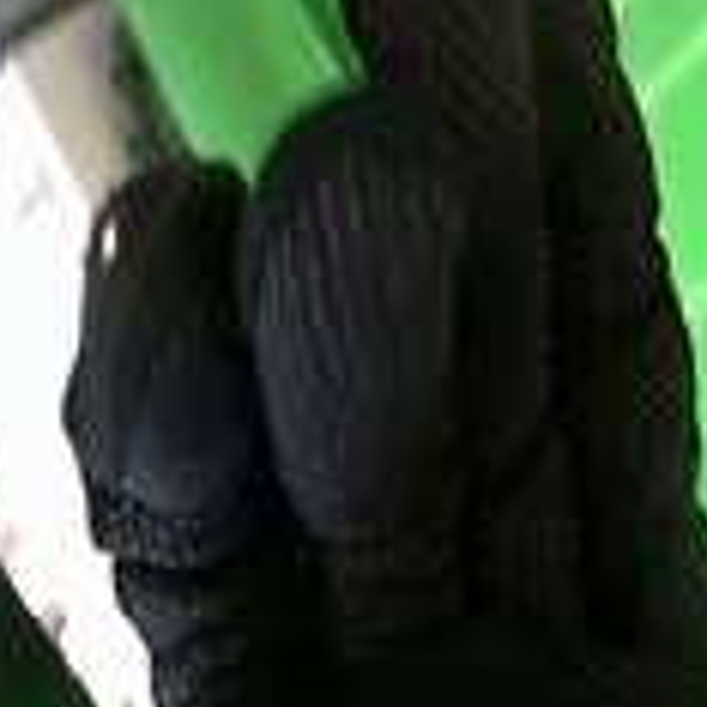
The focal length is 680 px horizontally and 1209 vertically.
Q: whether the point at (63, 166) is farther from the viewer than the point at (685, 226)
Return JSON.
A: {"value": true}
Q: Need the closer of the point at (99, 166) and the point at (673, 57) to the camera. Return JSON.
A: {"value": "point at (673, 57)"}
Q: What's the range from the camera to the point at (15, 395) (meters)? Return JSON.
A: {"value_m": 3.3}
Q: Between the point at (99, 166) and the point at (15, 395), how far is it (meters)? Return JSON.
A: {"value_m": 0.7}
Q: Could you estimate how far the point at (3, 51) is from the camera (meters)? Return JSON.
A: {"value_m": 2.9}
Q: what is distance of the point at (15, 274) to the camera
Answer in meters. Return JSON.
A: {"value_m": 3.1}
